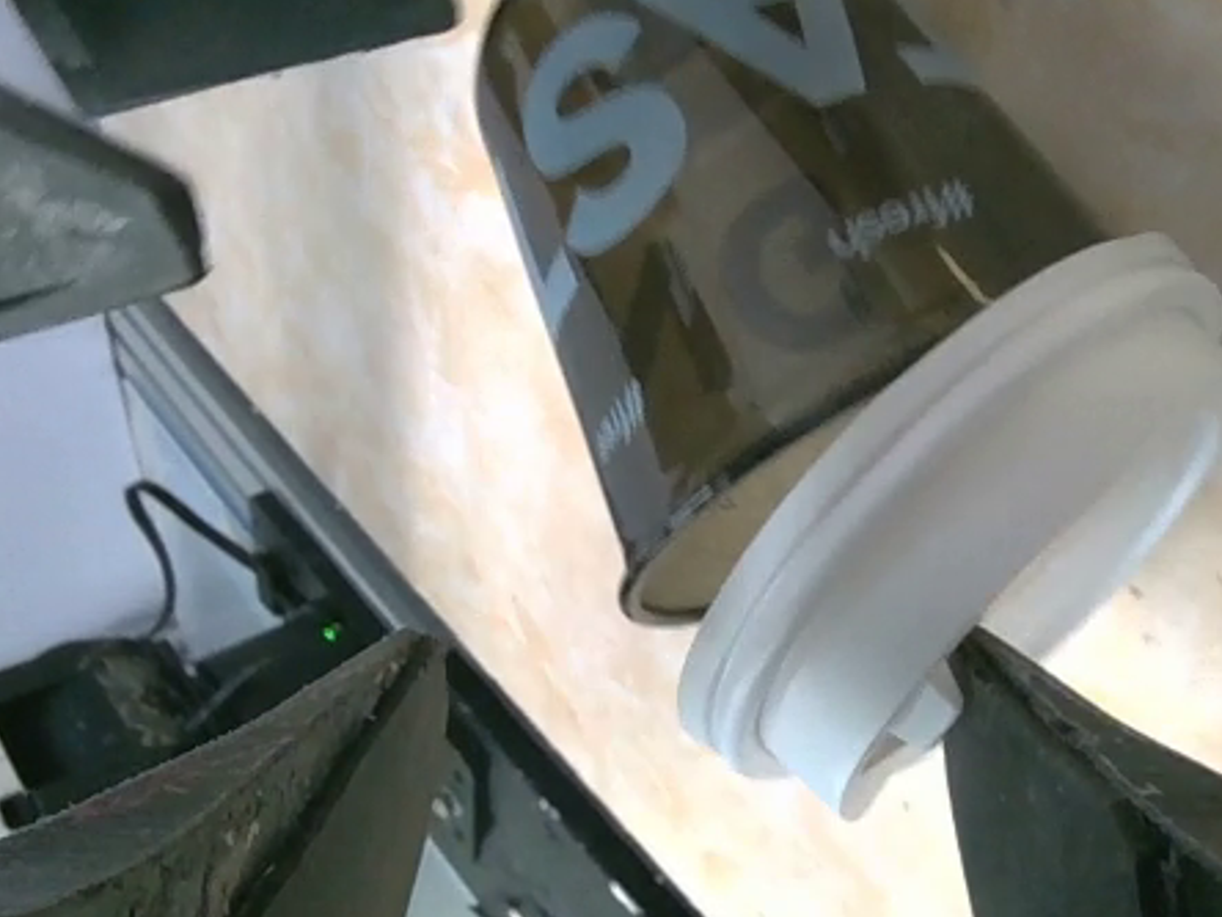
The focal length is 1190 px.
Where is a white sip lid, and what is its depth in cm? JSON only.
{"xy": [1008, 475], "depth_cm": 12.5}
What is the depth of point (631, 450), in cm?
14.1
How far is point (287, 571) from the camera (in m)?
0.558
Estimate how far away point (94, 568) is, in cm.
77.8
